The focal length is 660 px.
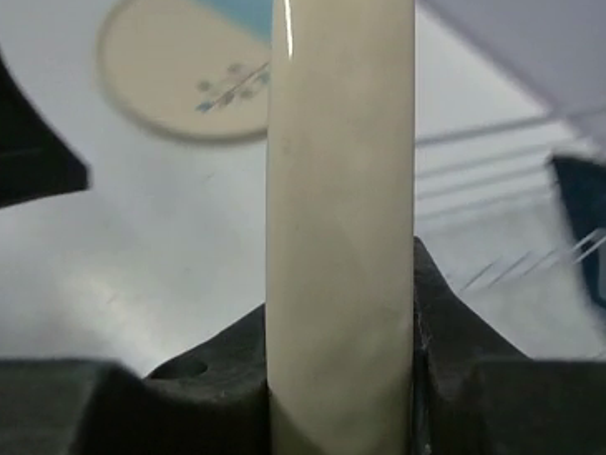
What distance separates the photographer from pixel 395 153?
0.07 metres

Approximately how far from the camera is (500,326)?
0.52 metres

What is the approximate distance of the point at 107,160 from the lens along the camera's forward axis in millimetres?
562

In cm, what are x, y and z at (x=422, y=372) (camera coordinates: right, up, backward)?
(1.4, -1.7, -7.6)

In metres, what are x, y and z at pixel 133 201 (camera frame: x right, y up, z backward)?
(-0.133, 0.022, -0.546)

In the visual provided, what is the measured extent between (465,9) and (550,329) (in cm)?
33.6

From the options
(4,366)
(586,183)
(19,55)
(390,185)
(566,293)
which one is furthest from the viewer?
(19,55)

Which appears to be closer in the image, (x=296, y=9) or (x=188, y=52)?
(x=296, y=9)

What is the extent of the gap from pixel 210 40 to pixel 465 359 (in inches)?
23.42

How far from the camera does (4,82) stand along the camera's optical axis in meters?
0.30

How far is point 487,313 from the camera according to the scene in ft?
1.72

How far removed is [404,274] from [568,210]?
0.48 m

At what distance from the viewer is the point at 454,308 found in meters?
0.10

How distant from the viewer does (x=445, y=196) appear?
1.891ft

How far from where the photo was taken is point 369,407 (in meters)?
0.07

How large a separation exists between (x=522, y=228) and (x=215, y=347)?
521 millimetres

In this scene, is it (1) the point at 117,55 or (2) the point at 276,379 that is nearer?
(2) the point at 276,379
